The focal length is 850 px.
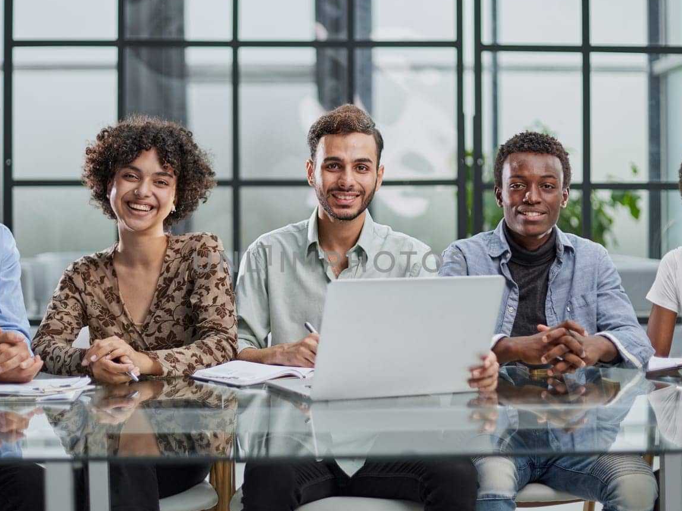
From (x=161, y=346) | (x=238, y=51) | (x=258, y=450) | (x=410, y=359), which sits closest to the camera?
(x=258, y=450)

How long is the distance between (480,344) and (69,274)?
1175mm

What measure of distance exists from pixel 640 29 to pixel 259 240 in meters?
2.42

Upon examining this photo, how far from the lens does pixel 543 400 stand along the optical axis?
1652 mm

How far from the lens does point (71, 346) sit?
2.14 metres

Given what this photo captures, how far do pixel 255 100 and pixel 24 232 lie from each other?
49.1 inches

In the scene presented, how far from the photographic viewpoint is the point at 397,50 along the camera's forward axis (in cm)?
398

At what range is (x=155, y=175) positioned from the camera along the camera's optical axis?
232 cm

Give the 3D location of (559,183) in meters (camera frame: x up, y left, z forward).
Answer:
(0.21, -0.63, 2.44)

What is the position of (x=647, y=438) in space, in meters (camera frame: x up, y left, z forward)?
(-0.29, -0.48, 1.34)

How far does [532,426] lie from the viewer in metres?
1.43

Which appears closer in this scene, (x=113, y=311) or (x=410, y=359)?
(x=410, y=359)

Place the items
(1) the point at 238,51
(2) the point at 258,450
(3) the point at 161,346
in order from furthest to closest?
(1) the point at 238,51 > (3) the point at 161,346 > (2) the point at 258,450

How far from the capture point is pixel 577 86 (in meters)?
4.01

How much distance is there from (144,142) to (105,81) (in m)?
1.79

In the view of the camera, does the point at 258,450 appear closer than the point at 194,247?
Yes

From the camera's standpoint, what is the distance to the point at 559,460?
6.26 feet

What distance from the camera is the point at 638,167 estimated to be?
4.04 m

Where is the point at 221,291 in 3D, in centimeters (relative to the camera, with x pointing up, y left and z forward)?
(-10, 32, 225)

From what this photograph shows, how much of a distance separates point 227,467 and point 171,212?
0.88m

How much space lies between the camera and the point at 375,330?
1.56m

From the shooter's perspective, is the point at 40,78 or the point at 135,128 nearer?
the point at 135,128

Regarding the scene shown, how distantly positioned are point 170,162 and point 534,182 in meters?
1.03
